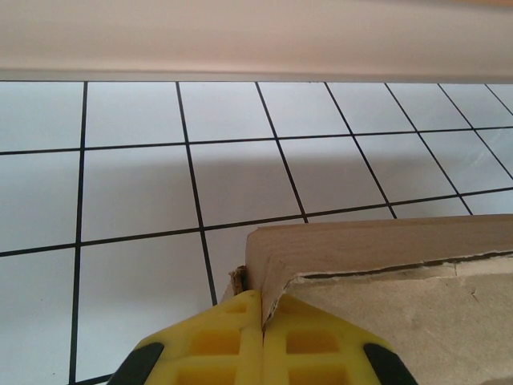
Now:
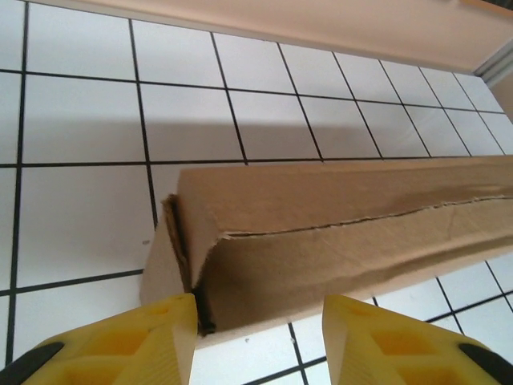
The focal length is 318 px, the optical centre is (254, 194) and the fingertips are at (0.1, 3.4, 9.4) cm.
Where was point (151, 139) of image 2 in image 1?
[203, 201]
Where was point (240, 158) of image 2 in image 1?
[297, 211]
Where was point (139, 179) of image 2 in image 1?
[193, 247]
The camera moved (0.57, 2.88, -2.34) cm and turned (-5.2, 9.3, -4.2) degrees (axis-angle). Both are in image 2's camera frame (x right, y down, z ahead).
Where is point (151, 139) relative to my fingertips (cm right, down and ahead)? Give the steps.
Match in image 1: (203, 201)
Lens distortion: small
Without the rotation = (203, 201) rotated by (5.2, -9.3, 4.2) degrees = (149, 166)
Parallax in y = 166 − 139 = 27 px
Pixels from centre = 166 − 194 = -28 px
Depth = (focal length × move down − pixels from centre × move ahead) ÷ parallax = (318 × 2.88 − (-28) × (-2.34)) ÷ 27 = (915.84 − 65.52) ÷ 27 = 850.32 ÷ 27 = 31.5 cm
Right of the camera = (x − centre x) × depth ÷ focal length = (151 − 254) × 31.5 ÷ 318 = -10.2 cm
Down from the camera = (y − centre y) × depth ÷ focal length = (139 − 194) × 31.5 ÷ 318 = -5.4 cm
From the fingertips = (right, down, depth) − fingertips = (-10.2, -5.4, 31.5) − (0.1, 3.4, 9.4) = (-10.3, -8.8, 22.1) cm
If I closed now, would that point be between the fingertips? no
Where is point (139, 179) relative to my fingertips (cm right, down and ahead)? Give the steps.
Match in image 1: (193, 247)
Lens distortion: small
Without the rotation = (193, 247) rotated by (5.2, -9.3, 4.2) degrees = (135, 213)
Parallax in y = 213 − 179 = 34 px
Pixels from centre = 213 − 194 = 19 px
Depth = (focal length × move down − pixels from centre × move ahead) ÷ parallax = (318 × 2.88 − 19 × (-2.34)) ÷ 34 = (915.84 − (-44.46)) ÷ 34 = 960.3 ÷ 34 = 28.2 cm
Right of the camera = (x − centre x) × depth ÷ focal length = (139 − 254) × 28.2 ÷ 318 = -10.2 cm
Down from the camera = (y − centre y) × depth ÷ focal length = (179 − 194) × 28.2 ÷ 318 = -1.3 cm
From the fingertips = (right, down, depth) − fingertips = (-10.2, -1.3, 28.2) − (0.1, 3.4, 9.4) = (-10.3, -4.7, 18.8) cm
If I closed now, would that point be between the fingertips? no
